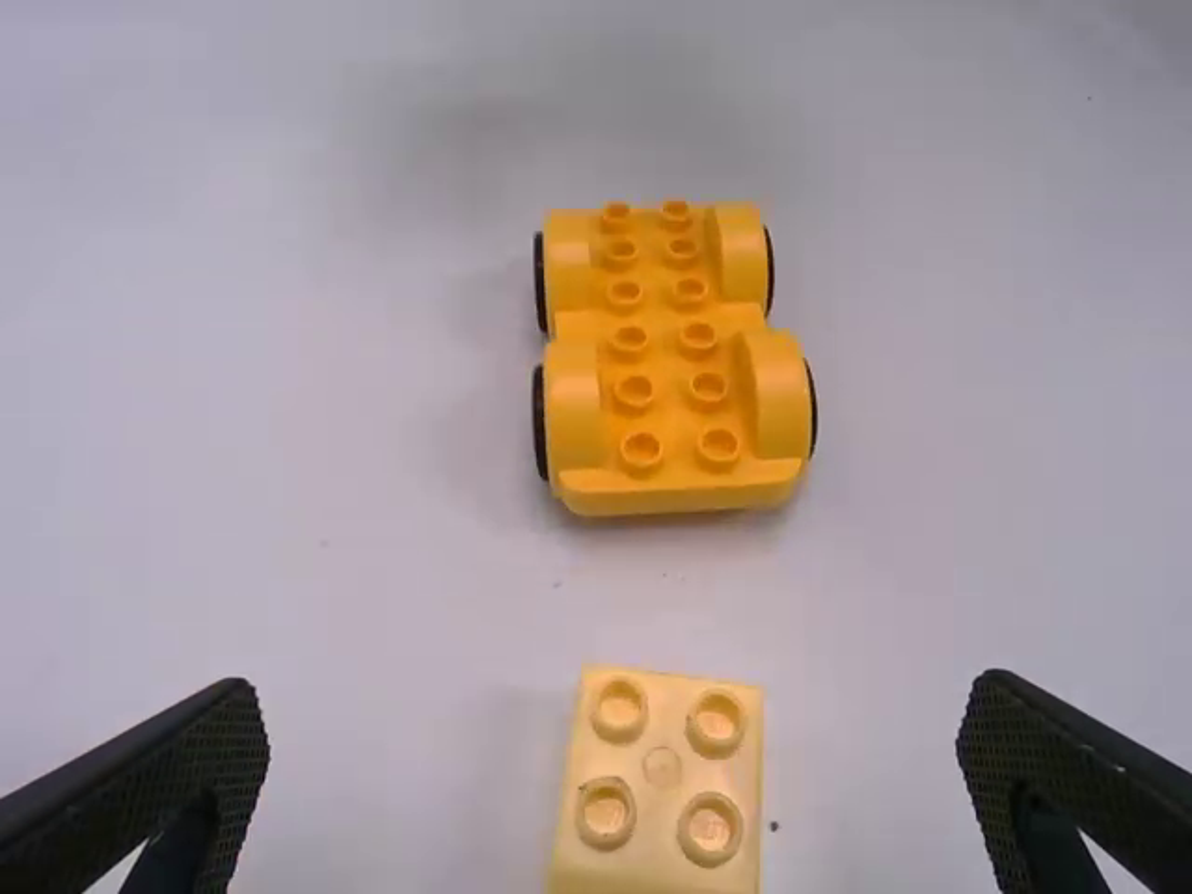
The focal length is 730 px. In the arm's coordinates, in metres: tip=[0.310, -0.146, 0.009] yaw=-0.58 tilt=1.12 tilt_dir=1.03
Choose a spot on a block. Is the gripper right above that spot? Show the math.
Block: pixel (658, 781)
Going straight down, the gripper lands at: (629, 775)
Gap right in the picture ≈ 0.005 m
Gap up in the picture ≈ -0.002 m
Picture right, in the arm's axes = (cos(yaw), sin(yaw)) = (cos(-0.58), sin(-0.58)) = (0.836, -0.548)
Picture up, in the arm's axes = (-sin(yaw), cos(yaw)) = (0.548, 0.836)
Move = gap right * picture right + gap up * picture up = 0.005 * (0.836, -0.548) + (-0.002) * (0.548, 0.836) = (0.003, -0.004) m
New position = tip + move = (0.310, -0.146) + (0.003, -0.004) = (0.313, -0.150) m
Distance to move = sqrt(0.003^2 + (-0.004)^2) = 0.005 m
Lined up (within 0.02 m)? 0.005 < 0.02, so yes
